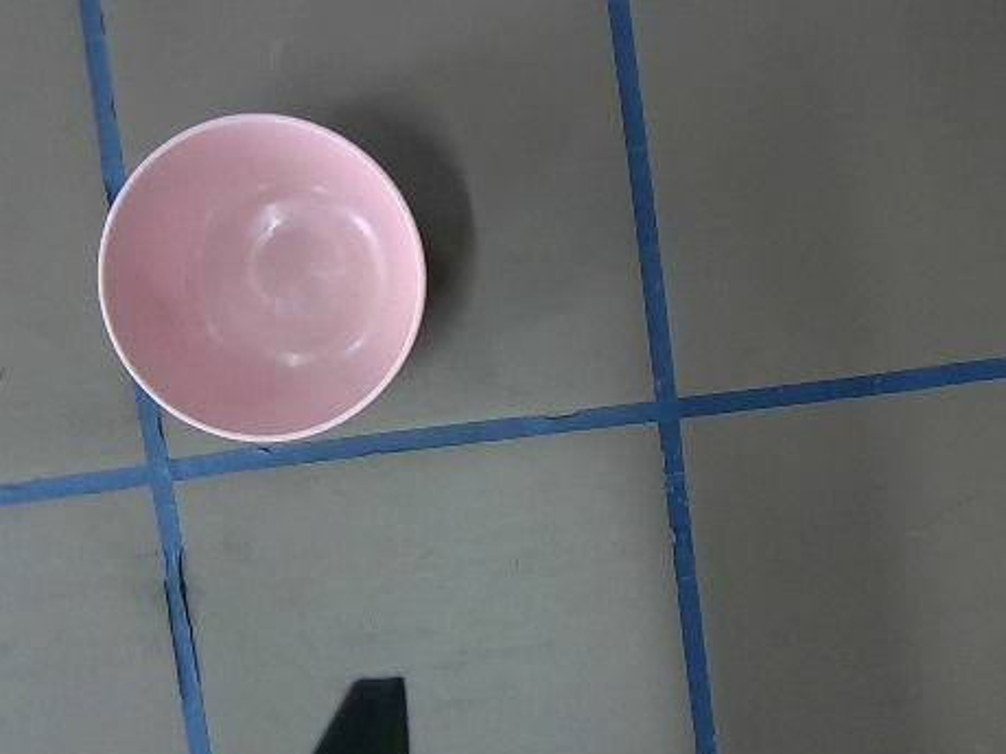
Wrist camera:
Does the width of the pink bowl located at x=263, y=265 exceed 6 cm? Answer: yes
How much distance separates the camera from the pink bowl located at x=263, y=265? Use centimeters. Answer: 46.2
